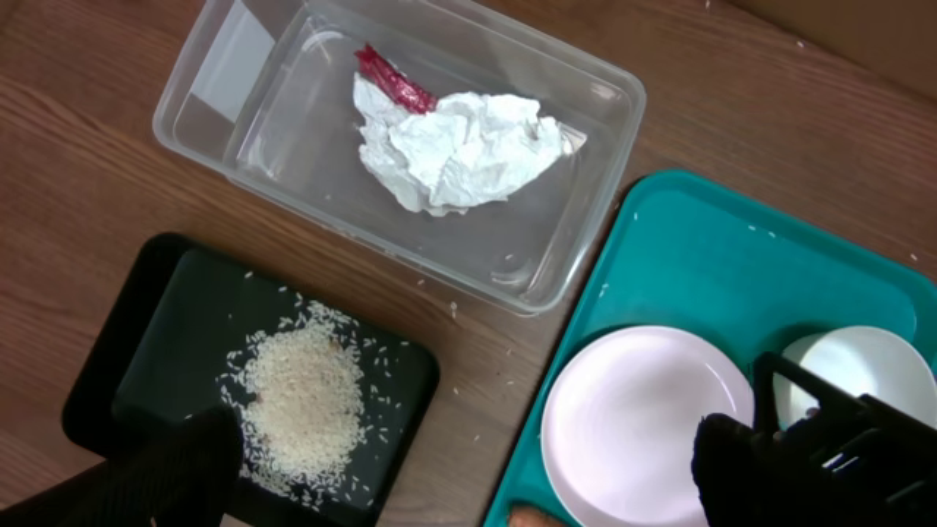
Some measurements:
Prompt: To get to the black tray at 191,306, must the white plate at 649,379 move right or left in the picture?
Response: Left

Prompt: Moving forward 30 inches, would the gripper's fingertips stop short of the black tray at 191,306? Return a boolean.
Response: False

